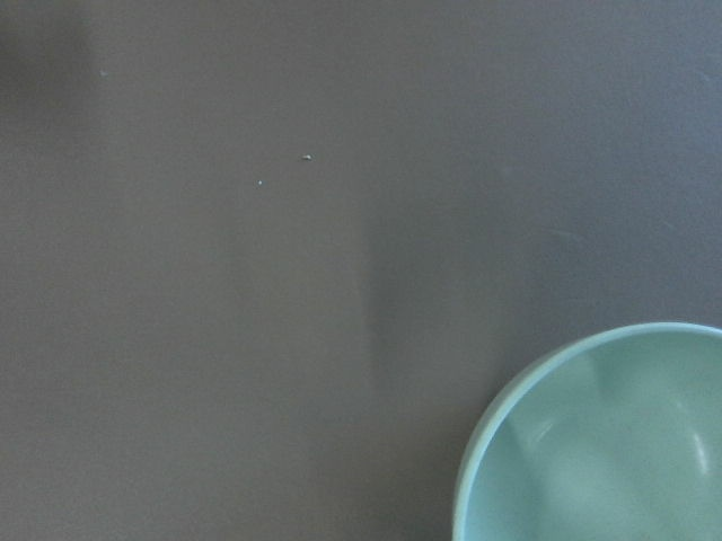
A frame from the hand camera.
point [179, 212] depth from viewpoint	22 centimeters
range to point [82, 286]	21 centimeters
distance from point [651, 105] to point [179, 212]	21 centimeters
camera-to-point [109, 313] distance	21 centimeters
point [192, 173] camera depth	22 centimeters
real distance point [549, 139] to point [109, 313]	20 centimeters
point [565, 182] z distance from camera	22 centimeters
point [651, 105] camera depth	23 centimeters
